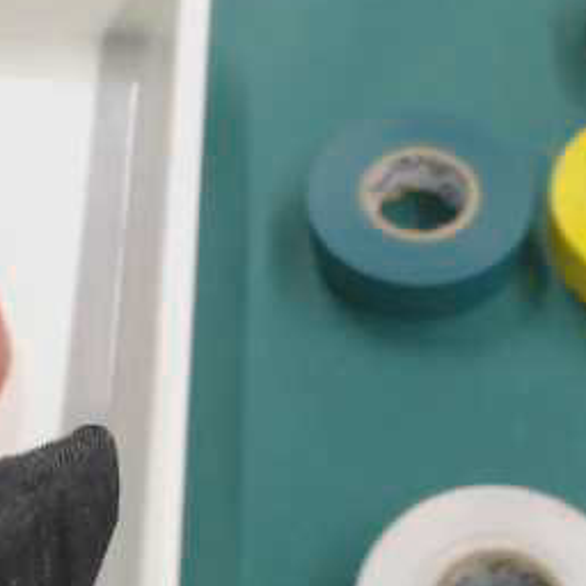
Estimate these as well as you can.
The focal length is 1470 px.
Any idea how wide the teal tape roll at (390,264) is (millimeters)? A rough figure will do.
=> 69 mm
